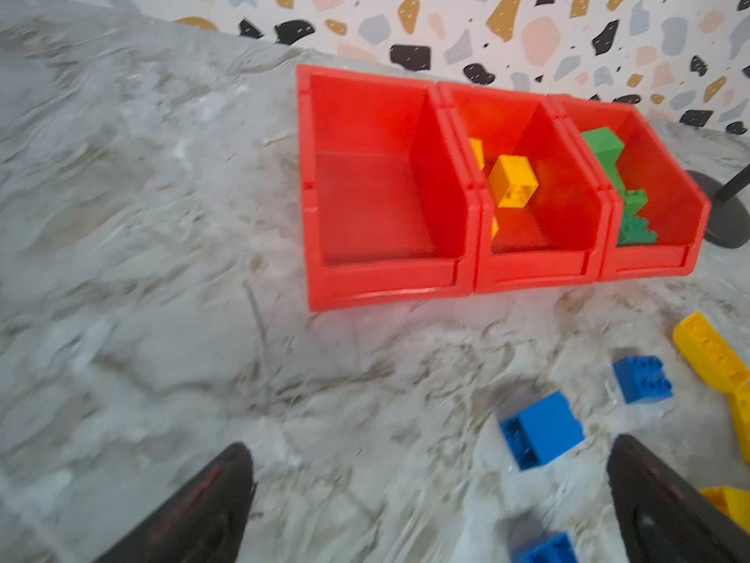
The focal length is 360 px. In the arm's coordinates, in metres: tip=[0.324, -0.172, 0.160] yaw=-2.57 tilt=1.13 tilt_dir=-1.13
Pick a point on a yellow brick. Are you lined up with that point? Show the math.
Yellow brick: at (717, 364)
Where the gripper would land if it went straight down: (357, 514)
Offset right in the picture: about 0.298 m
Offset up in the picture: about 0.103 m
Picture right, in the arm's axes = (cos(yaw), sin(yaw)) = (cos(-2.57), sin(-2.57)) = (-0.841, -0.541)
Picture up, in the arm's axes = (-sin(yaw), cos(yaw)) = (0.541, -0.841)
Move = offset right * picture right + offset up * picture up = 0.298 * (-0.841, -0.541) + 0.103 * (0.541, -0.841) = (-0.195, -0.248) m
Goal = tip + move = (0.324, -0.172) + (-0.195, -0.248) = (0.129, -0.420) m
Length of the move = sqrt((-0.195)^2 + (-0.248)^2) = 0.315 m
Lined up (within 0.02 m)? 0.315 >= 0.02, so no
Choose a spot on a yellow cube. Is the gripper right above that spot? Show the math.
Yellow cube: at (513, 178)
Where the gripper would land if it went straight down: (357, 514)
Offset right in the picture: about 0.118 m
Offset up in the picture: about 0.256 m
Picture right, in the arm's axes = (cos(yaw), sin(yaw)) = (cos(-2.57), sin(-2.57)) = (-0.841, -0.541)
Picture up, in the arm's axes = (-sin(yaw), cos(yaw)) = (0.541, -0.841)
Move = offset right * picture right + offset up * picture up = 0.118 * (-0.841, -0.541) + 0.256 * (0.541, -0.841) = (0.039, -0.279) m
Goal = tip + move = (0.324, -0.172) + (0.039, -0.279) = (0.363, -0.451) m
Length of the move = sqrt(0.039^2 + (-0.279)^2) = 0.282 m
Lined up (within 0.02 m)? 0.282 >= 0.02, so no
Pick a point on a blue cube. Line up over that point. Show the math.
Blue cube: at (545, 429)
Where the gripper would land if it went straight down: (357, 514)
Offset right in the picture: about 0.111 m
Offset up in the picture: about 0.041 m
Picture right, in the arm's axes = (cos(yaw), sin(yaw)) = (cos(-2.57), sin(-2.57)) = (-0.841, -0.541)
Picture up, in the arm's axes = (-sin(yaw), cos(yaw)) = (0.541, -0.841)
Move = offset right * picture right + offset up * picture up = 0.111 * (-0.841, -0.541) + 0.041 * (0.541, -0.841) = (-0.071, -0.095) m
Goal = tip + move = (0.324, -0.172) + (-0.071, -0.095) = (0.253, -0.267) m
Length of the move = sqrt((-0.071)^2 + (-0.095)^2) = 0.119 m
Lined up already (within 0.02 m)? 0.119 >= 0.02, so no
